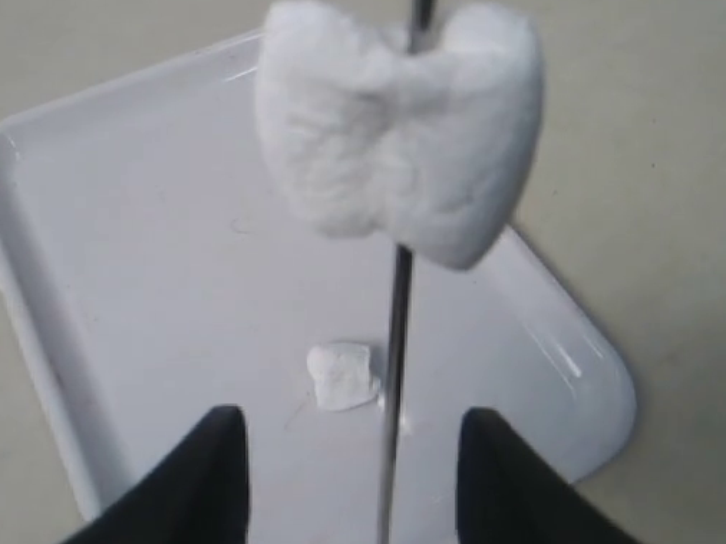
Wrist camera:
Q: Give a pixel on the tray, and its distance along the optical axis in cm.
A: column 151, row 243, 30 cm
Q: How far into the scene is the spot at pixel column 431, row 161, counting from the camera? Round it.
A: Approximately 9 cm.
Q: Point to a skewer, then give the depth in cm.
A: column 392, row 388, 27 cm
